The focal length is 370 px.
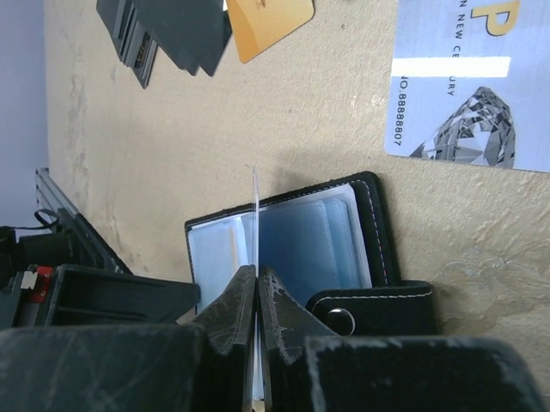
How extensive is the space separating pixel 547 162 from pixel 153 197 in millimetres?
263

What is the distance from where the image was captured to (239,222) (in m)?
0.19

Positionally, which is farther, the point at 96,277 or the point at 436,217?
the point at 96,277

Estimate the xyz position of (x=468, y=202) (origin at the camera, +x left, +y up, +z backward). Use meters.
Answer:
(-0.060, 0.001, -0.117)

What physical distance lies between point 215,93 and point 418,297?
0.16 metres

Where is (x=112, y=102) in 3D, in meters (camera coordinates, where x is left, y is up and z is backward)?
(0.160, 0.101, -0.360)

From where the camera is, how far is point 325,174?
0.16 m

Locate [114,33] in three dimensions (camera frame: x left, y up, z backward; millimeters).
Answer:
(123, 133, -283)

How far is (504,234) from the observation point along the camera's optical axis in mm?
110

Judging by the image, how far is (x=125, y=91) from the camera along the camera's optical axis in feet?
1.08

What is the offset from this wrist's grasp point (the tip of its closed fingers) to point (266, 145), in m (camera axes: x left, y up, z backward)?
(-0.002, 0.059, -0.041)

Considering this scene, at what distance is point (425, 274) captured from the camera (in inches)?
5.10

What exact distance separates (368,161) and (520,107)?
0.171 ft

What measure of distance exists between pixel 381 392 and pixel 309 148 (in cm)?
14.3

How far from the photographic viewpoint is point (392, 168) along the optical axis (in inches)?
5.37

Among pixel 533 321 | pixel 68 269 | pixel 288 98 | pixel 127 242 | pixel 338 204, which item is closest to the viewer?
pixel 533 321

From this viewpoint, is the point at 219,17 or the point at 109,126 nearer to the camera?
the point at 219,17

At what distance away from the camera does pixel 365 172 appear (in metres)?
0.14

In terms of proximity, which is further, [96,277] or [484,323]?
[96,277]

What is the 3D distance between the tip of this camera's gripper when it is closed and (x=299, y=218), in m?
0.03

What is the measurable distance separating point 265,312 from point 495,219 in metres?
0.07

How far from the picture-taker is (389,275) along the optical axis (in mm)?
134

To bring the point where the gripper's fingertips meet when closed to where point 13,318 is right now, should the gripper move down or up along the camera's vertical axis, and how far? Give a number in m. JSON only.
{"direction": "down", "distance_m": 0.029}

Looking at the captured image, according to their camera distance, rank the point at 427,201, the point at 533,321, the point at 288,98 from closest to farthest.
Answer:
the point at 533,321, the point at 427,201, the point at 288,98

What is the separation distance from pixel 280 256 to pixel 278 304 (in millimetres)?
76

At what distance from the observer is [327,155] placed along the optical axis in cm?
15.9

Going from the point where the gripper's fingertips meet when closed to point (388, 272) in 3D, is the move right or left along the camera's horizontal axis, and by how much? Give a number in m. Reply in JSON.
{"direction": "right", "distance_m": 0.047}
